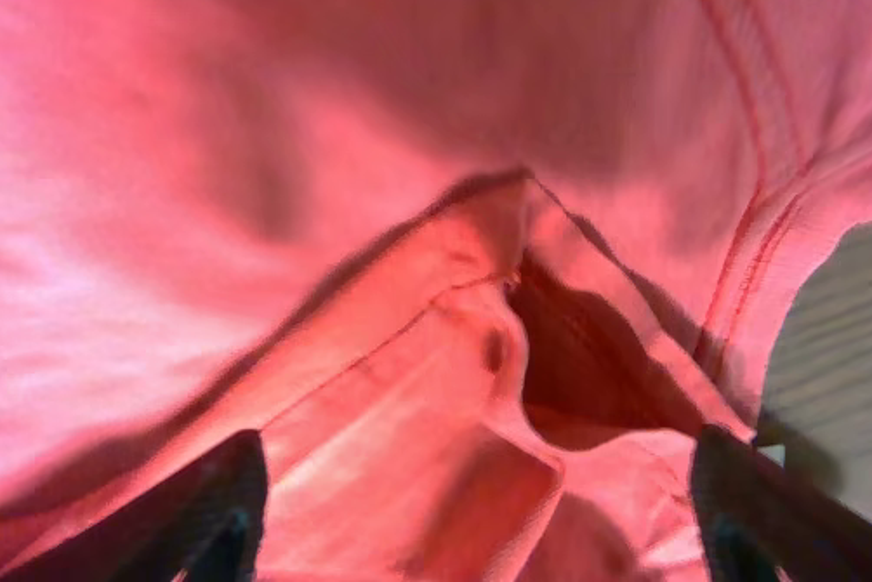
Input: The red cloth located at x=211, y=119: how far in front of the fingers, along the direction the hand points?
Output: 4 centimeters
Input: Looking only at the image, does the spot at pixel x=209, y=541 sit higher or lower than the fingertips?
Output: lower
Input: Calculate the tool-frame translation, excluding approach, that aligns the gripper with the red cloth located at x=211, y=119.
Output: left 5 centimeters, up 5 centimeters
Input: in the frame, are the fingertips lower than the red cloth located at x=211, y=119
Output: yes
